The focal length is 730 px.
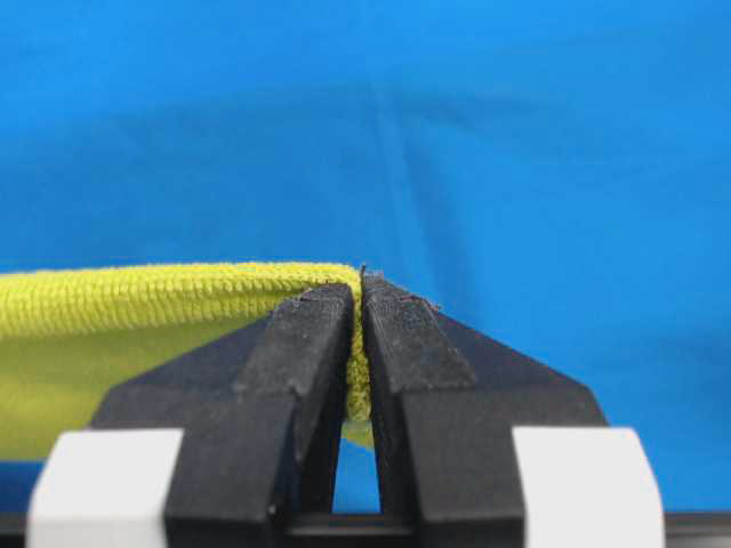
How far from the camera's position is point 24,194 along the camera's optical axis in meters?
0.369

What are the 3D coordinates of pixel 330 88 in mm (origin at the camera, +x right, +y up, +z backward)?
(-11, 95, -380)

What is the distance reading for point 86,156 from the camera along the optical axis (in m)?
0.375

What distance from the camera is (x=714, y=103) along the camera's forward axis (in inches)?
14.08

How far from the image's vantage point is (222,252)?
34.5 cm

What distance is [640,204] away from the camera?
337 mm

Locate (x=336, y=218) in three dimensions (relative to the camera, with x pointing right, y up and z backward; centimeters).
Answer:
(-0.7, 2.4, -34.7)

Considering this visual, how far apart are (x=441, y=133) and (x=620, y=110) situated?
0.089 meters

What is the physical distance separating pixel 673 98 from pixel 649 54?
3.0 centimetres

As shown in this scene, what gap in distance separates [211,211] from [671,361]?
0.219 meters

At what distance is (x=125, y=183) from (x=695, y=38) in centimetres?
30.3

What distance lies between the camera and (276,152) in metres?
0.367

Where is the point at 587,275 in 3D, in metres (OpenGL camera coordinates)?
(0.105, -0.003, -0.324)

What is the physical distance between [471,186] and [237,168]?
0.382 ft

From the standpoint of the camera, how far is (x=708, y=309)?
1.025 ft

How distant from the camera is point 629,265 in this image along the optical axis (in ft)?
1.064

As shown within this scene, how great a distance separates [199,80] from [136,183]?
69 mm

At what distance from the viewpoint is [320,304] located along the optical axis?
0.124m
